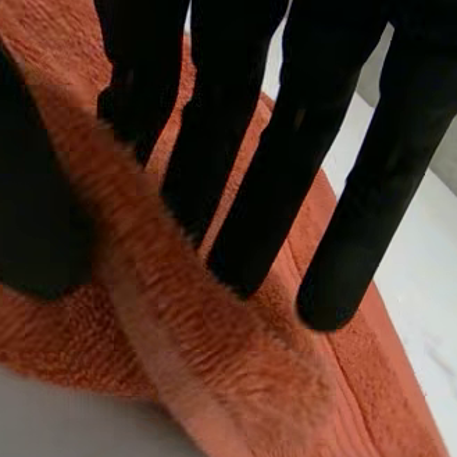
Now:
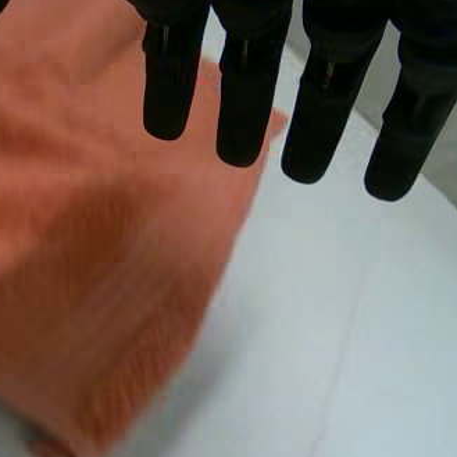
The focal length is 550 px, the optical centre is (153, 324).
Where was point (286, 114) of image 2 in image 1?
[454, 250]
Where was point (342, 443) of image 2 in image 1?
out of view
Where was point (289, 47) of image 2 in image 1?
[432, 170]
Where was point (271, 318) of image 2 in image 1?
out of view
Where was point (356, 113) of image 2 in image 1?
out of view
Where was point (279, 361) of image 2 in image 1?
out of view
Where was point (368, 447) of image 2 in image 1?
out of view
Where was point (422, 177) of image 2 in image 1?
out of view
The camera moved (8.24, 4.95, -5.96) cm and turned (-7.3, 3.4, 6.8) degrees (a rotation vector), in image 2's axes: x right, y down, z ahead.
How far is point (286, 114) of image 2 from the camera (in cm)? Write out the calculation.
Same point in image 1: (454, 250)
Lens distortion: small
With the camera's turn undone = (454, 250) rotated by (7.3, -3.4, -6.8) degrees = (406, 147)
Disparity in x = 406 - 286 = 120 px
Pixels from centre = 406 - 153 = 253 px
Depth = (focal length · move right - pixels from centre · move ahead) / disparity = (550 · 8.24 - 253 · (-5.96)) / 120 = (4532 - (-1507.88)) / 120 = 6039.88 / 120 = 50.3 cm
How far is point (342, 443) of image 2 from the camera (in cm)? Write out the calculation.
Same point in image 1: out of view, so can't triangulate
Estimated depth ≈ 27.4 cm
